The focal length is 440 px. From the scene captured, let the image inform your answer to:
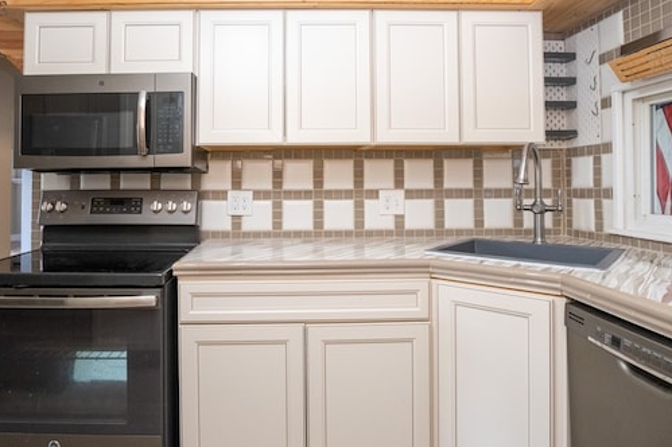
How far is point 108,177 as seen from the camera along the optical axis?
2.12 m

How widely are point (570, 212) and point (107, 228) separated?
2.22 m

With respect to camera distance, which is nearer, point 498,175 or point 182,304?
point 182,304

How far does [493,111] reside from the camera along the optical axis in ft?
6.16

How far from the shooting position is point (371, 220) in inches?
85.1

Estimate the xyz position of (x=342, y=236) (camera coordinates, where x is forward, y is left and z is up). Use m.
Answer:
(2.16, -0.03, -0.06)

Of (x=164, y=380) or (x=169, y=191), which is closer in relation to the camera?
(x=164, y=380)

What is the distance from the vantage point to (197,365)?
155 cm

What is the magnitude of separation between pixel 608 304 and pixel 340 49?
1370mm

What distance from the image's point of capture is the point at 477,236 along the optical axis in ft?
7.10

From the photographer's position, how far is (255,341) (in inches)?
61.1

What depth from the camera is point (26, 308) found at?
1.48 m

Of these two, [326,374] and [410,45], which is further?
[410,45]

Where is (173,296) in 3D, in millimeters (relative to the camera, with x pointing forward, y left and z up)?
(1582, 578, -260)

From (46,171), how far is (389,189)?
5.09ft

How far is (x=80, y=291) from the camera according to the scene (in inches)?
57.9

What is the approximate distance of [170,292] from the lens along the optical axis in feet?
5.10

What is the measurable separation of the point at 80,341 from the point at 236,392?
21.4 inches

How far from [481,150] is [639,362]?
4.41 feet

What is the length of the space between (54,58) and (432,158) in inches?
67.6

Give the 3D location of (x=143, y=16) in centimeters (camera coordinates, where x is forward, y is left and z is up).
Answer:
(186, 80, 86)
